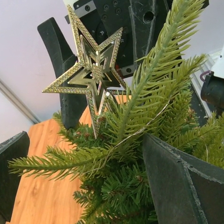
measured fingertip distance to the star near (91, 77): 4 centimetres
